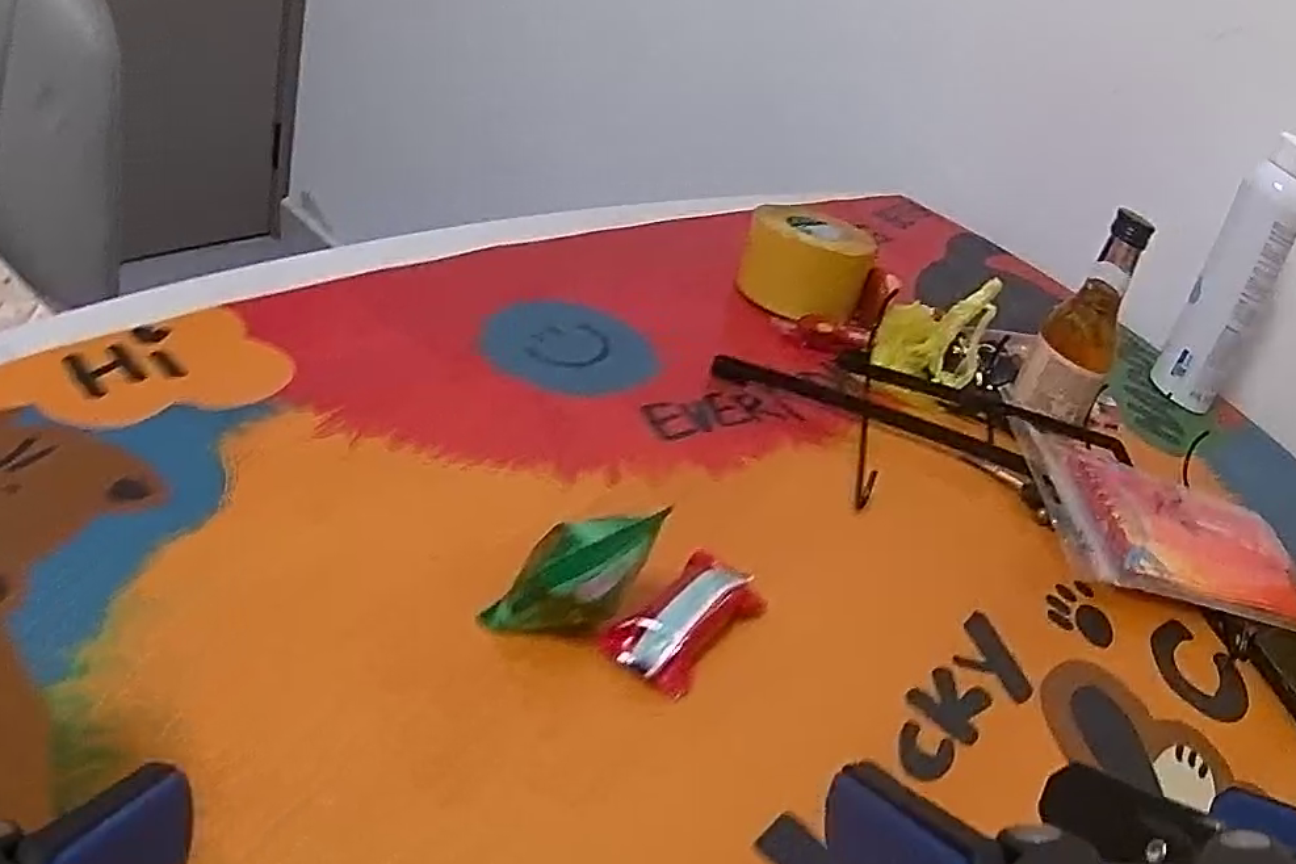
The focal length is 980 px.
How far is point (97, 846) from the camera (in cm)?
10.5
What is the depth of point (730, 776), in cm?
31.0
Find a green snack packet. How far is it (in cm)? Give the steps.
Position in the image: (570, 583)
Endpoints: (541, 540), (616, 601)
Size in pixels = sqrt((616 - 541)^2 + (601 - 540)^2) = 97 px
Real size ≈ 3.2 cm
Distance from the camera = focal length * real size / size in pixels = 980 * 3.2 / 97 = 32.3 cm
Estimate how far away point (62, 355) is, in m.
0.424
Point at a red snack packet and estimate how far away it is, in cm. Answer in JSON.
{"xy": [671, 632], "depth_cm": 33.2}
